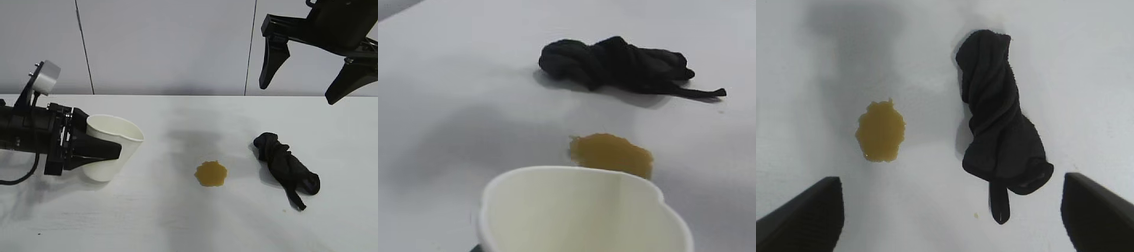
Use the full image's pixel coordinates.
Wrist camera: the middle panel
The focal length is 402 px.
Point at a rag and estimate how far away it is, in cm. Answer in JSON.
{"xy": [617, 63], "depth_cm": 29.4}
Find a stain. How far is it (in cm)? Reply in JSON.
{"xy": [611, 152], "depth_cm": 25.1}
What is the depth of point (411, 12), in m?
0.418
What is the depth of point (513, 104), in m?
0.293
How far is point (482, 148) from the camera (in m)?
0.254
